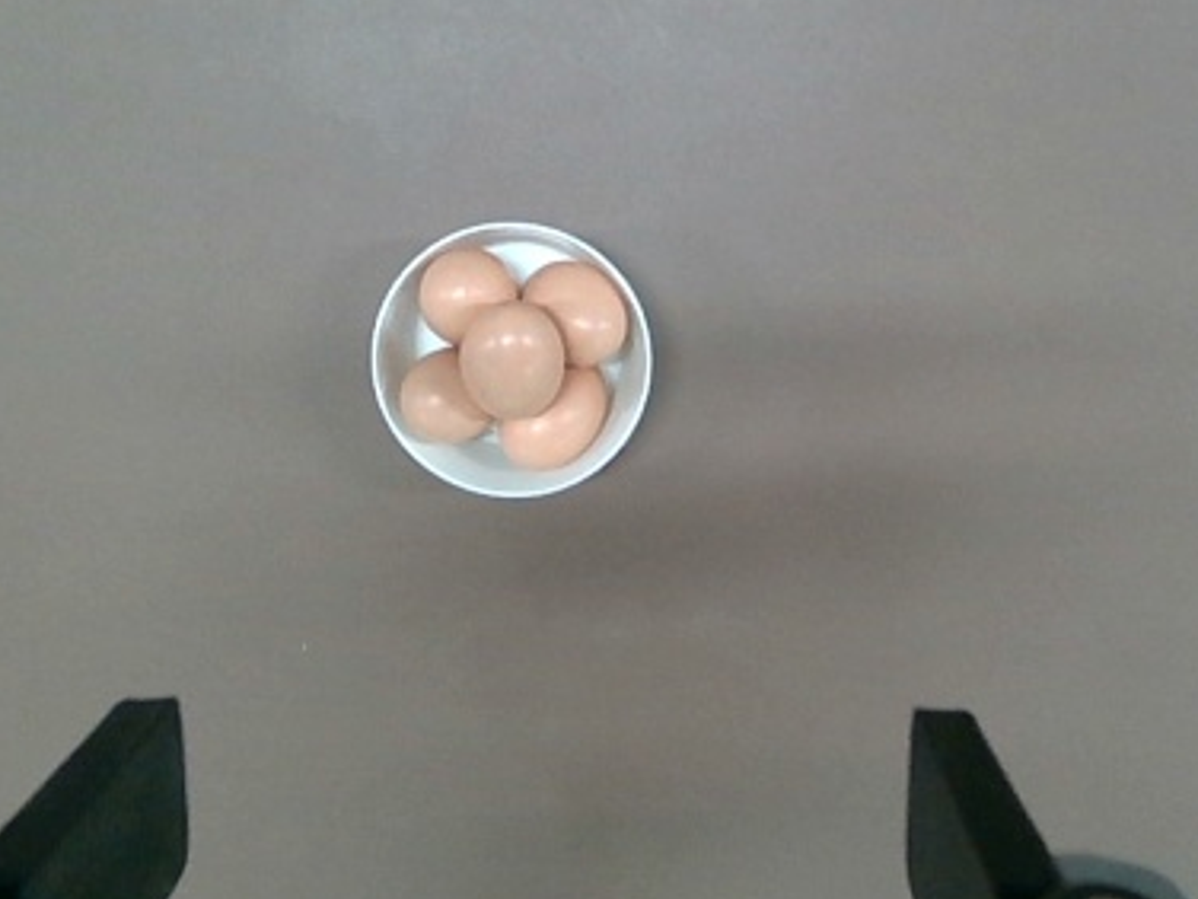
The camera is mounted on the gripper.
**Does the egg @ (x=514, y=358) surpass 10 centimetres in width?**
No.

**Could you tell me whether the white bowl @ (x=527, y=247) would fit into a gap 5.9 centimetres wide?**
No.

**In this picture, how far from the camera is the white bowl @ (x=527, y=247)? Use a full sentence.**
The camera's distance to the white bowl @ (x=527, y=247) comes out to 54.8 centimetres.

